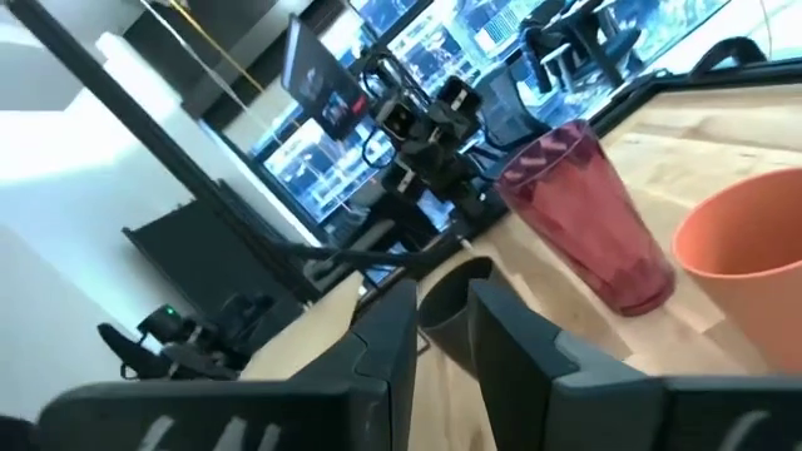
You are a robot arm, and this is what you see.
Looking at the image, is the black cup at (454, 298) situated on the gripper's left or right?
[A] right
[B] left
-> A
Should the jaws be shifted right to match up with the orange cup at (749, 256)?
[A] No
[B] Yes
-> B
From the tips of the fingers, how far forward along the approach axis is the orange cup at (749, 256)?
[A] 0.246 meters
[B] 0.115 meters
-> B
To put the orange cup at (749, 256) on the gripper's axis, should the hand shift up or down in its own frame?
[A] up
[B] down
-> B
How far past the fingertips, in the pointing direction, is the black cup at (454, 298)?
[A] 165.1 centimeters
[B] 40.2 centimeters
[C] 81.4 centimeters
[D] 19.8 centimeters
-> D
